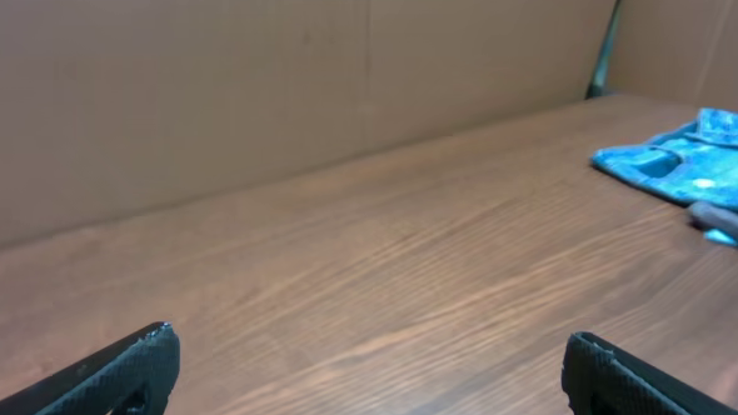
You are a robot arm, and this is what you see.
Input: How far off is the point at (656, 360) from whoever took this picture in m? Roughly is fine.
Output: 0.31 m
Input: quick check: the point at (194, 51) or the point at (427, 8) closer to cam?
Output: The point at (194, 51)
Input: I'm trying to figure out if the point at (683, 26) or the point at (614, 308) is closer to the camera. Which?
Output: The point at (614, 308)
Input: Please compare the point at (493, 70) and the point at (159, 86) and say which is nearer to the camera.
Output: The point at (159, 86)
